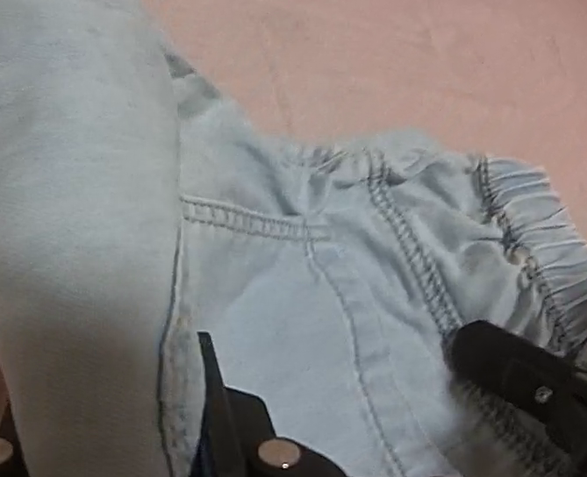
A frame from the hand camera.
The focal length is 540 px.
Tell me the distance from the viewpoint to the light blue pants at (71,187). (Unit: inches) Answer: 3.2in
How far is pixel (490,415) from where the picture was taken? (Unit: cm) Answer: 17.4cm
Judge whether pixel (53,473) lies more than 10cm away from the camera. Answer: no
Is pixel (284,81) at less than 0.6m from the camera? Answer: yes
